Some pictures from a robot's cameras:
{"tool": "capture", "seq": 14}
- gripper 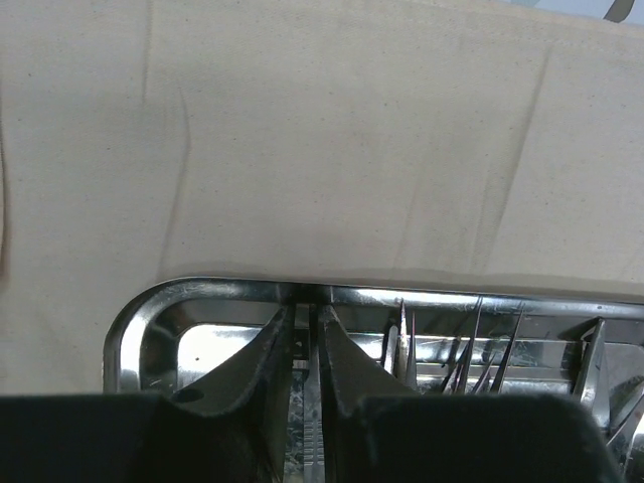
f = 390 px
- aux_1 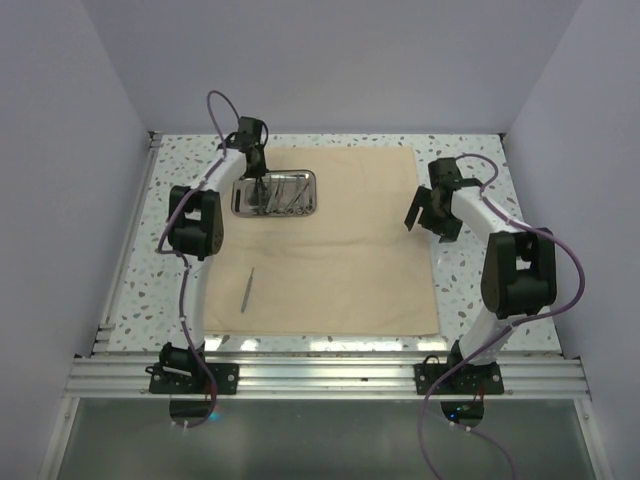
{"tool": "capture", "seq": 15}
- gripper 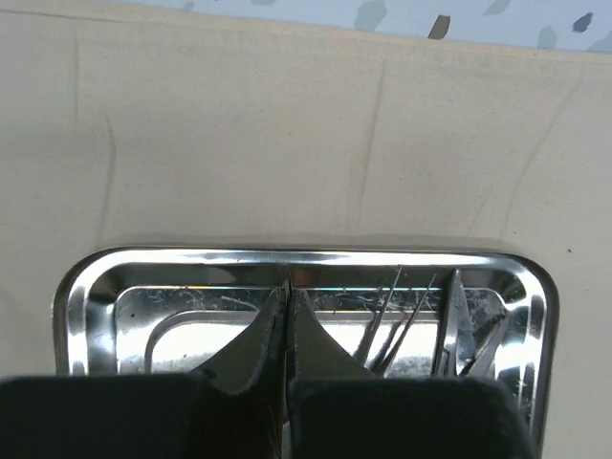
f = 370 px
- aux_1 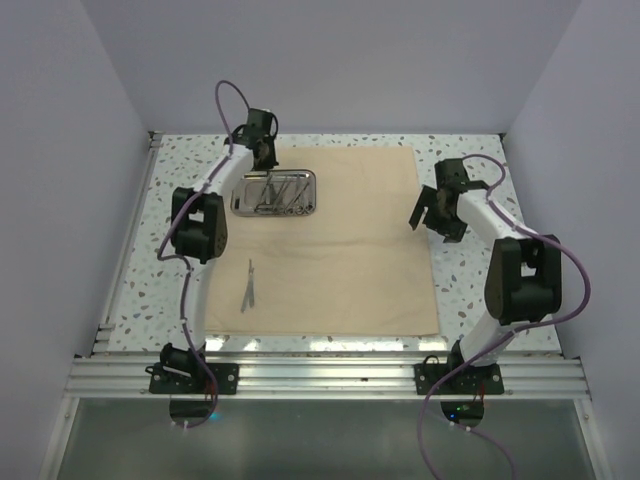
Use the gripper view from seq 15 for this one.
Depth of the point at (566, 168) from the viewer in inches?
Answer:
The depth is 7.5 inches.
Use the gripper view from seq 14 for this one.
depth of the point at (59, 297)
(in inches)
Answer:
5.8 inches from the camera.
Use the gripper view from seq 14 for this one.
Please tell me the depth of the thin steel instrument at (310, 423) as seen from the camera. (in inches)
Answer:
About 6.2 inches.
